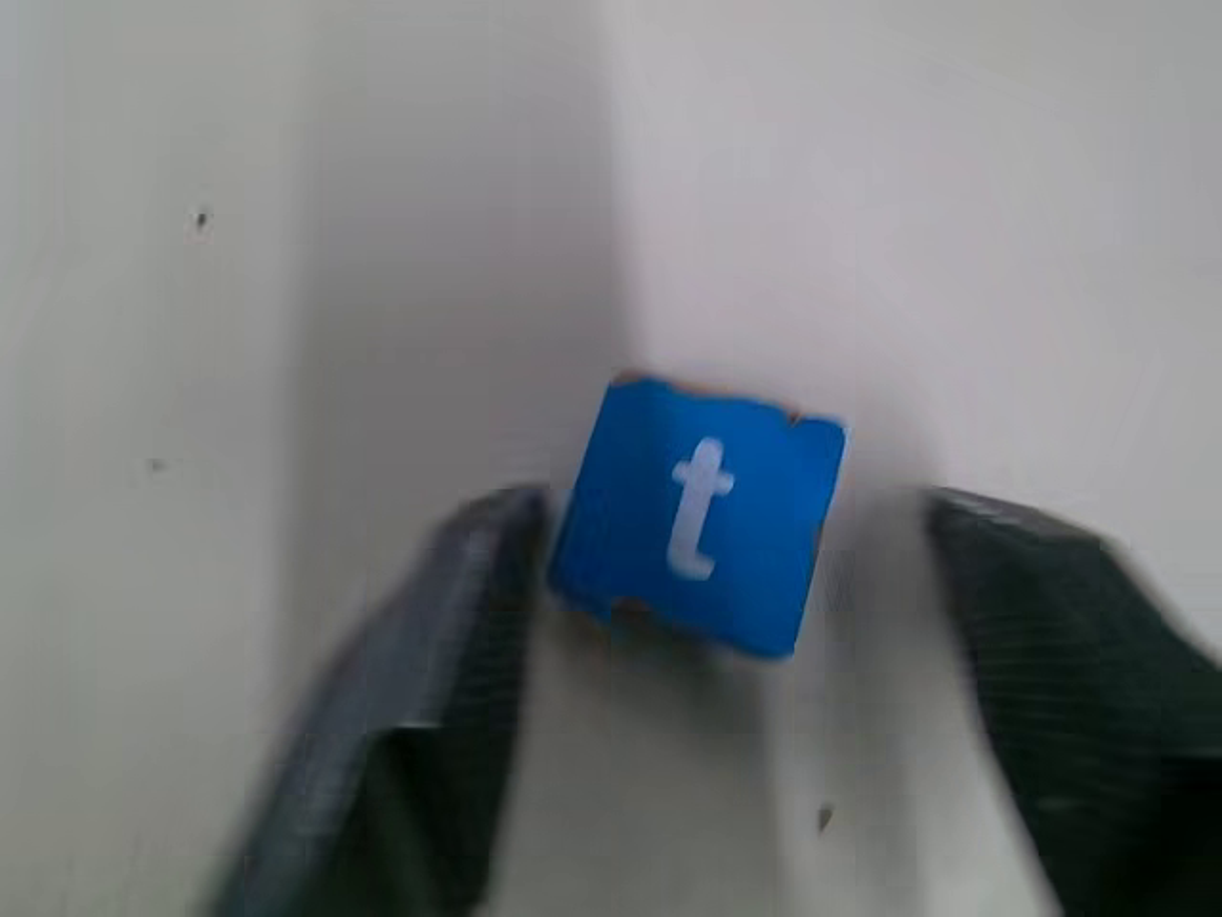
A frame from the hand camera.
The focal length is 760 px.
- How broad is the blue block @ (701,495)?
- About 3.2 centimeters
